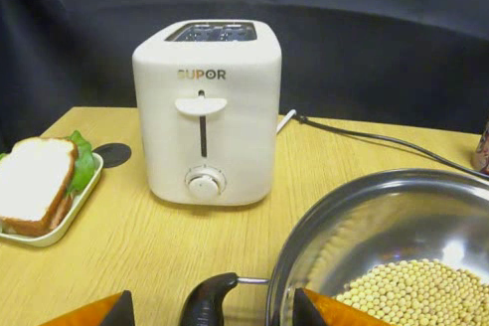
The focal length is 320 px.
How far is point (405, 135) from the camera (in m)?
0.411
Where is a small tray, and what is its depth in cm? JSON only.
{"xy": [50, 238], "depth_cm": 22.8}
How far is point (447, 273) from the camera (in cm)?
19.6
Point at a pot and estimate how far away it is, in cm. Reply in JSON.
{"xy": [399, 216], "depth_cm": 21.4}
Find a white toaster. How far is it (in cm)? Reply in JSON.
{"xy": [209, 62], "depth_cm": 20.9}
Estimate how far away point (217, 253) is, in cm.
24.2
